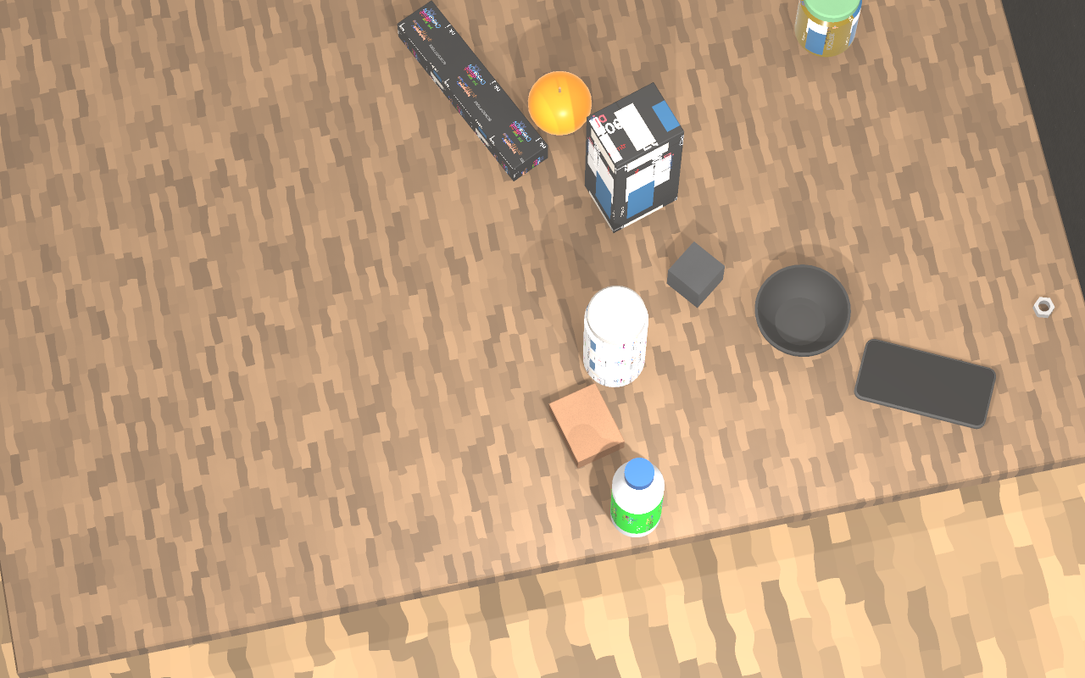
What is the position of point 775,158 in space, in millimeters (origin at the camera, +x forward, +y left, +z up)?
(3570, -251, 194)

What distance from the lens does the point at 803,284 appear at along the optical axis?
350.8cm

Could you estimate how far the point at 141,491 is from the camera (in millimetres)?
3454

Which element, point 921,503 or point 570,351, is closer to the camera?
point 570,351

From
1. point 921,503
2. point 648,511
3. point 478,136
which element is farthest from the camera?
point 921,503

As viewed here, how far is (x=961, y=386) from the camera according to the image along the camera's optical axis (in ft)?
11.42

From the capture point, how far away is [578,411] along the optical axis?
345.4 centimetres

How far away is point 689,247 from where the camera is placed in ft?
11.46

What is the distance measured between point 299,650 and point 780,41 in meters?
0.98

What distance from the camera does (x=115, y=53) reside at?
11.846 ft

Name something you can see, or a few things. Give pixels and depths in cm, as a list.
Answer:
- block (695,275): 348.3 cm
- bottle (637,497): 332.2 cm

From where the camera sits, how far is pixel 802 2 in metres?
3.53

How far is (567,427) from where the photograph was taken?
3.45m

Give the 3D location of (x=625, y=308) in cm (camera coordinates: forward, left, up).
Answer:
(335.6, -8.4, 3.1)

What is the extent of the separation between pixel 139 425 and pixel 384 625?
25.80 inches

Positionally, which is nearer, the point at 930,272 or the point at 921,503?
the point at 930,272

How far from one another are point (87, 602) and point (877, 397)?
0.85 metres

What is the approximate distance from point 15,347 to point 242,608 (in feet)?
1.24
